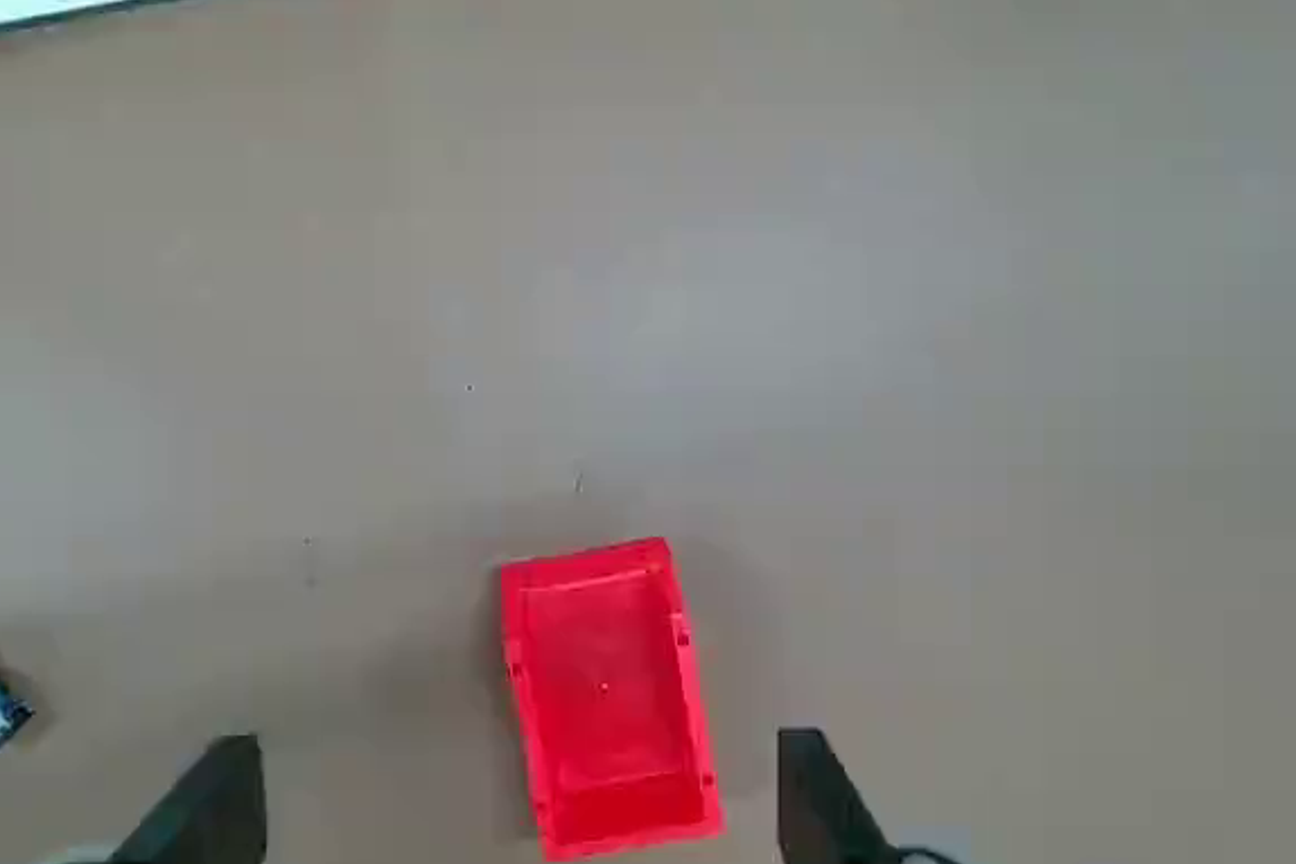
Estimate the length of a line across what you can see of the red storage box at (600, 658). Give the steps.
Actual size ≈ 18.7 cm
Edges: (582, 553), (633, 846)
Size in the image = √((633 - 582)² + (846 - 553)²) = 297 px
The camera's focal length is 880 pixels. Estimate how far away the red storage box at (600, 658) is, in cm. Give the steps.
Depth = focal length × actual size / size in the image = 880 × 18.7 / 297 = 55.4 cm
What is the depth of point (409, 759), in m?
0.610
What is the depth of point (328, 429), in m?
0.602
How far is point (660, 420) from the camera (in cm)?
60.2
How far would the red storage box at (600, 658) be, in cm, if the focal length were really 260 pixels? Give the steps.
Depth = focal length × actual size / size in the image = 260 × 18.7 / 297 = 16.4 cm
